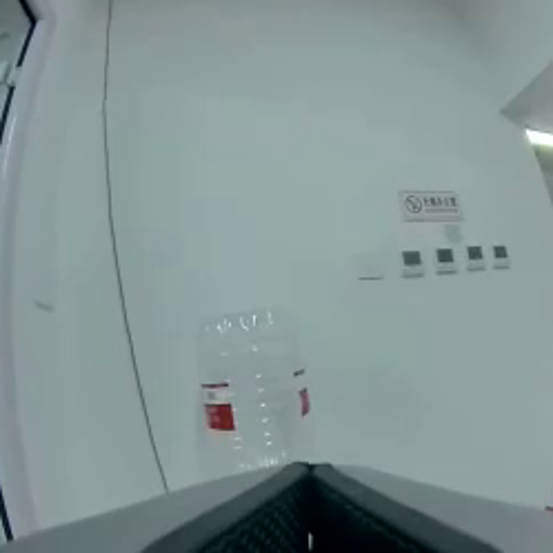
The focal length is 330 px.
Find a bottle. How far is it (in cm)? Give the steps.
Pixel: (252, 391)
Opposite edges: (198, 395), (305, 390)
Apparent size = √((305 - 198)² + (395 - 390)²) = 107 px
Real size ≈ 23.0 cm
Distance from the camera = focal length × real size / apparent size = 330 × 23.0 / 107 = 70.9 cm
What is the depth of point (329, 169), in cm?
110.6
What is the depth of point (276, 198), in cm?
105.6
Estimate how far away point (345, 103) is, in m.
1.166
